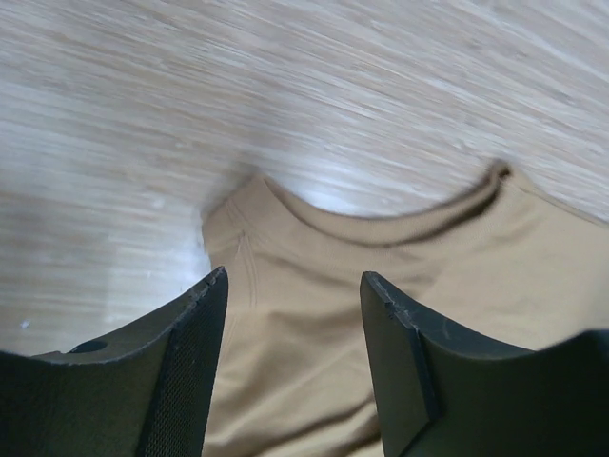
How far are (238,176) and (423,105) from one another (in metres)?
0.117

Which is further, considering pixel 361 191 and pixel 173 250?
pixel 361 191

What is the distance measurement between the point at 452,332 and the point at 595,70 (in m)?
0.264

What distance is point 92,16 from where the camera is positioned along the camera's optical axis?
161 mm

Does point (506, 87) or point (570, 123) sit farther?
point (570, 123)

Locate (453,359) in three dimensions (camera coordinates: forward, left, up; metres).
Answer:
(0.061, -0.024, -0.021)

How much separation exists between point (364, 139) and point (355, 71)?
0.037 metres

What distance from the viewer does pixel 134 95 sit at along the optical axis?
0.176 metres

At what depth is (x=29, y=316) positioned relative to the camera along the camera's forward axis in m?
0.197

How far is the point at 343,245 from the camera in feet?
0.781

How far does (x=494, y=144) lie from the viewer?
0.803 ft

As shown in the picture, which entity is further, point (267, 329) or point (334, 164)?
point (267, 329)

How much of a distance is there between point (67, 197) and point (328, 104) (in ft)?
0.467

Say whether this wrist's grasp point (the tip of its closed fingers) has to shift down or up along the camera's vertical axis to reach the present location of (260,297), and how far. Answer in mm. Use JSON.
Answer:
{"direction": "down", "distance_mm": 24}

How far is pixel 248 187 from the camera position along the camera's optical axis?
208 millimetres

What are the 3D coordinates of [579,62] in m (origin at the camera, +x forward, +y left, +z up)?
(0.241, -0.179, 0.110)

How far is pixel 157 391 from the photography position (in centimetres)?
7.1

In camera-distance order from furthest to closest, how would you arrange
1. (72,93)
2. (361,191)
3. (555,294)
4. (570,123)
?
(555,294) → (570,123) → (361,191) → (72,93)

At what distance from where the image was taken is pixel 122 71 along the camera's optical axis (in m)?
0.171

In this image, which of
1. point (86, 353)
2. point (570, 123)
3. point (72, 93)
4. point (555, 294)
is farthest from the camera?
point (555, 294)

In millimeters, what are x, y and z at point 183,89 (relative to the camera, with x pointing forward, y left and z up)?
(181, 60, 69)

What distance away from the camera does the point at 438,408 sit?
0.067m

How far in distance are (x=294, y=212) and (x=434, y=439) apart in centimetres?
16.0

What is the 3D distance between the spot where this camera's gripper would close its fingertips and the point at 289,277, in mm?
87

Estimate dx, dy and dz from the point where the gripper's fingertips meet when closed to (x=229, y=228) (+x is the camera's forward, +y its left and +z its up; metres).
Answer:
(0.063, 0.040, 0.020)

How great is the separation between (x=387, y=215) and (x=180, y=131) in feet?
0.437

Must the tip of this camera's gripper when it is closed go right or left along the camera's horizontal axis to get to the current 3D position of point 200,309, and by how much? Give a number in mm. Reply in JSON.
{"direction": "left", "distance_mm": 25}
